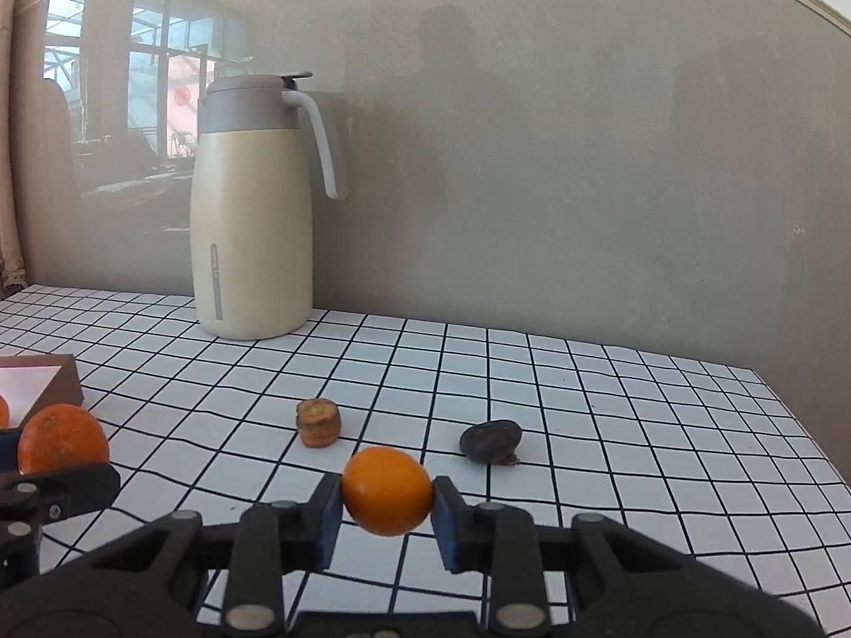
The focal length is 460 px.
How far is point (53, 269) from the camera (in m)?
0.633
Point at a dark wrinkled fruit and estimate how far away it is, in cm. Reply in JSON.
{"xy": [492, 442], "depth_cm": 30.0}
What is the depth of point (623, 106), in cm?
39.2
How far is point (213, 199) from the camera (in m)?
0.394
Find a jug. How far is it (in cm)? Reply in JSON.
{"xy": [250, 191], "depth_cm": 39.1}
